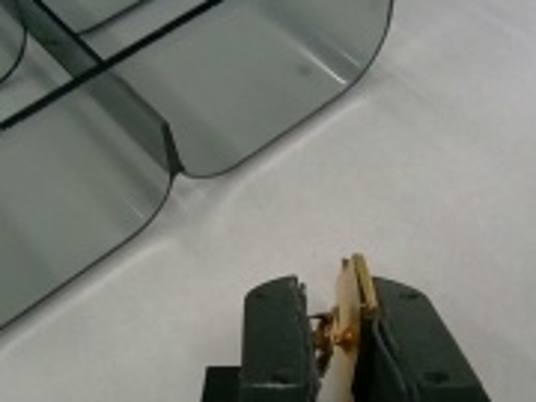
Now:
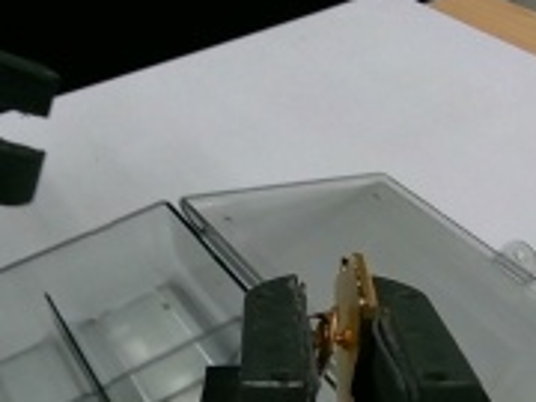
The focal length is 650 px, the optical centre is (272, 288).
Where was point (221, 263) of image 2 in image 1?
out of view
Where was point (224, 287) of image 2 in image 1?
out of view
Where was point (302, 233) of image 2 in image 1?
out of view
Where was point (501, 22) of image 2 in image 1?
out of view
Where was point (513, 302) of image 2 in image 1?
out of view
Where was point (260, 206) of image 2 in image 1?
out of view
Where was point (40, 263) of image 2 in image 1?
out of view
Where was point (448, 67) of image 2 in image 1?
out of view
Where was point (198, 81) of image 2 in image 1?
out of view
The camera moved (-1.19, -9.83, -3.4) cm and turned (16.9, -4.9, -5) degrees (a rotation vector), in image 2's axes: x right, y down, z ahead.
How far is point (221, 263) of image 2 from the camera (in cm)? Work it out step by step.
In image 1: out of view, so can't triangulate
Depth by eye: about 24.9 cm
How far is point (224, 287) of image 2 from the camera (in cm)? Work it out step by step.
In image 1: out of view, so can't triangulate
Depth by eye: about 25.5 cm
